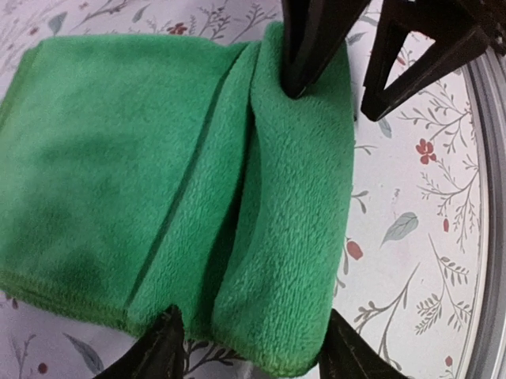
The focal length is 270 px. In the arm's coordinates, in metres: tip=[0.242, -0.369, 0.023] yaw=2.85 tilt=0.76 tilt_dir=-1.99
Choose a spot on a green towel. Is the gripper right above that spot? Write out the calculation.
Green towel: pixel (168, 181)
Spot straight below the gripper: (251, 322)
Error right in the picture ≈ -0.035 m
Error up in the picture ≈ 0.057 m
Picture right, in the arm's axes = (cos(yaw), sin(yaw)) = (cos(2.85), sin(2.85)) = (-0.958, 0.287)
Picture up, in the arm's axes = (-sin(yaw), cos(yaw)) = (-0.287, -0.958)
Move = error right · picture right + error up · picture up = -0.035 · (-0.958, 0.287) + 0.057 · (-0.287, -0.958) = (0.017, -0.065) m
Target = tip + move = (0.242, -0.369) + (0.017, -0.065) = (0.259, -0.434) m
Length of the move = √(0.017² + (-0.065)²) = 0.067 m
Lined up (within 0.02 m)? 0.067 ≥ 0.02, so no
